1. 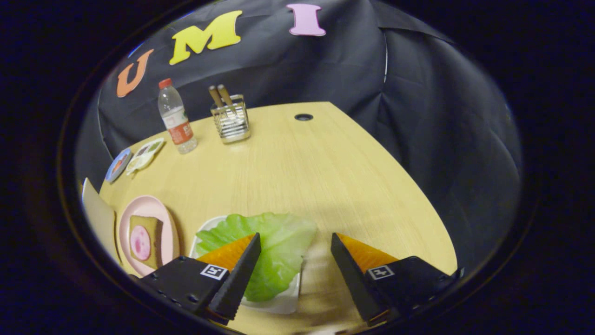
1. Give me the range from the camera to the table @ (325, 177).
25.3 centimeters
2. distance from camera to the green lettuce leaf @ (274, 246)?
14.4 centimeters
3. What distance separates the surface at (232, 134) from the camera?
31.8 centimeters
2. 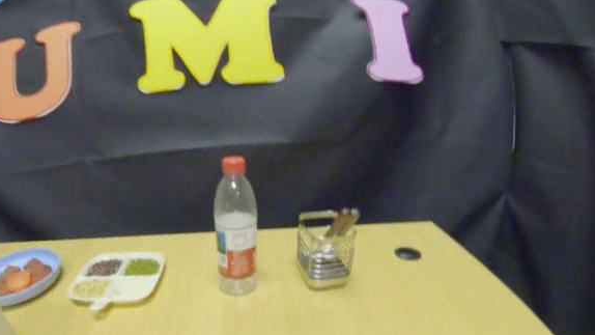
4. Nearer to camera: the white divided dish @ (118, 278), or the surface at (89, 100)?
The white divided dish @ (118, 278)
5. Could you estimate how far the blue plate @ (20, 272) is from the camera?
43.8 centimeters
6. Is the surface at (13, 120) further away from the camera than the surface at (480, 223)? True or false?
False
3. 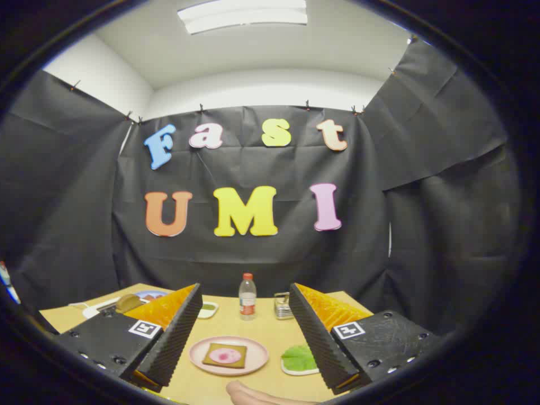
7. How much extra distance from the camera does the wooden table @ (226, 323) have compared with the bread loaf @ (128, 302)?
22.7 centimeters
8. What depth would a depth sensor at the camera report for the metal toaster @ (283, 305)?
57.8 centimeters
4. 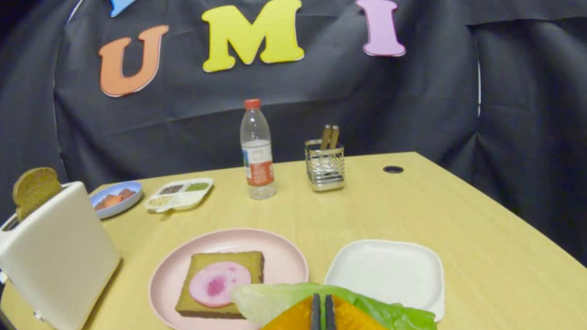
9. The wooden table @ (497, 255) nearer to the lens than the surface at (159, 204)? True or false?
True
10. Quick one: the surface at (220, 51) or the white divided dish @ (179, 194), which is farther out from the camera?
The surface at (220, 51)
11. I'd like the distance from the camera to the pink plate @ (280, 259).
31.5 centimeters
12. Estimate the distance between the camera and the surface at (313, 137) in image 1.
34.9 centimeters
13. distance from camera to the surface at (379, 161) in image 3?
103.4 centimeters
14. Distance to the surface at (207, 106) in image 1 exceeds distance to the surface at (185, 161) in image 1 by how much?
24.7 centimeters
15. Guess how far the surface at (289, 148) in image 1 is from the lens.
31.3 centimeters
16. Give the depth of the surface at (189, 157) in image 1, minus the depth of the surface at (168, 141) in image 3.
-73.7 centimeters
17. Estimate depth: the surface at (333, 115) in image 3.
116.7 centimeters
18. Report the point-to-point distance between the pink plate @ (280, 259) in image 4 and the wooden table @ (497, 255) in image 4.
32.2 centimeters
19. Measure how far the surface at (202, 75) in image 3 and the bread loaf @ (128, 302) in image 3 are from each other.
229.3 centimeters
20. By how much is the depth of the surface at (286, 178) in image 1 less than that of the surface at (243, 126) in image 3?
85.0 centimeters
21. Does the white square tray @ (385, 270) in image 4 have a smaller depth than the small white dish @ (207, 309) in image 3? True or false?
True
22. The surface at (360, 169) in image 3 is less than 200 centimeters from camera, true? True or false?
True
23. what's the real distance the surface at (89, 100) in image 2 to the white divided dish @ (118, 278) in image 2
52.3 centimeters
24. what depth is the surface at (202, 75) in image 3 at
142.2 centimeters
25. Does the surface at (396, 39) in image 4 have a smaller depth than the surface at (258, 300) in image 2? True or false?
False
